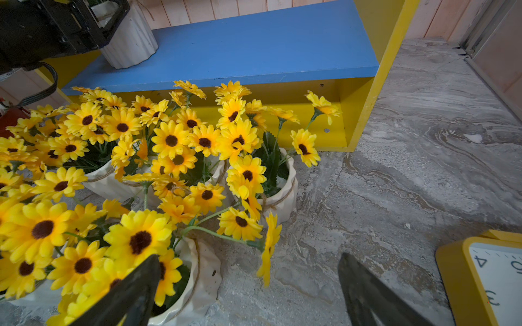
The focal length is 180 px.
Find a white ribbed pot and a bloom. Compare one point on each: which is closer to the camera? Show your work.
White ribbed pot: at (131, 46), depth ~ 30.6 cm
Bloom: at (303, 138), depth ~ 18.8 cm
Depths: 18.8 < 30.6
Closer to the camera: bloom
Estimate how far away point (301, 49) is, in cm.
25.8
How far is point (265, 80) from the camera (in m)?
0.247
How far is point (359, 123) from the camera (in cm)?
26.8
